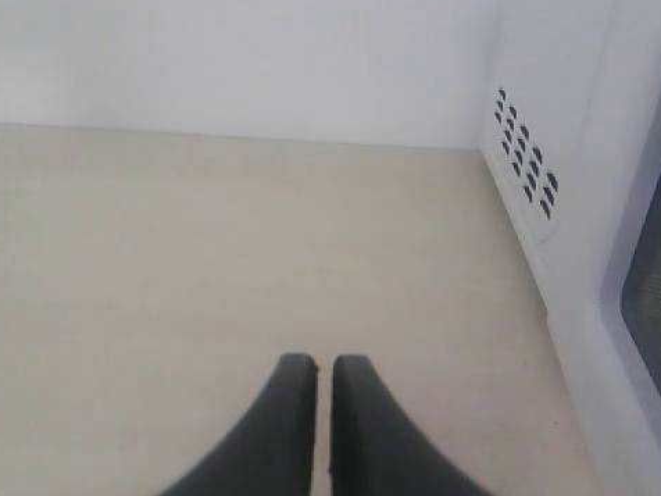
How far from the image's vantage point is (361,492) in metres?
0.07

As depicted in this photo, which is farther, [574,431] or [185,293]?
[185,293]

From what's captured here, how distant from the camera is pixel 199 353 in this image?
408mm

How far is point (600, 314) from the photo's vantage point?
1.145 ft

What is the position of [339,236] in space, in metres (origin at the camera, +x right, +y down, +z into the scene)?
(0.007, -0.009, 0.527)

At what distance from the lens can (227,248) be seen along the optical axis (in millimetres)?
508

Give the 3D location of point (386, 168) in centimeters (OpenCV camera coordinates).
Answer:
(5.2, -7.3, 63.2)

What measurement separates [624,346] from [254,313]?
8.76 inches

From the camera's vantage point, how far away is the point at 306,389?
10.1 cm

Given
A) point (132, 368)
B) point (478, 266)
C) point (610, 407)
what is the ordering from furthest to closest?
point (478, 266)
point (132, 368)
point (610, 407)

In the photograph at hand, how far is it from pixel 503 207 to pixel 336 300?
0.651 feet

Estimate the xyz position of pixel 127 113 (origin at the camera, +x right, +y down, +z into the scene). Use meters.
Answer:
(-0.197, -0.131, 0.666)

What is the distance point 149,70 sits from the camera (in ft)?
2.10

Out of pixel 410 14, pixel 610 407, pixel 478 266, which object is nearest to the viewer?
pixel 610 407

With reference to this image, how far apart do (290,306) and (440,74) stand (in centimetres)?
30.1

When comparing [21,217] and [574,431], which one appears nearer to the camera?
[574,431]

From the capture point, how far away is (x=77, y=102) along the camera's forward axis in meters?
0.66

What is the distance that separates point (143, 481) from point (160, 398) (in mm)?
55

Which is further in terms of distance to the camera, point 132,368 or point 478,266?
point 478,266

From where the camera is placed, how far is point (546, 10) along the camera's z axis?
0.47m

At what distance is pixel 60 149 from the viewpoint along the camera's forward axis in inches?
25.26

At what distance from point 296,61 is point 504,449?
41.0 cm
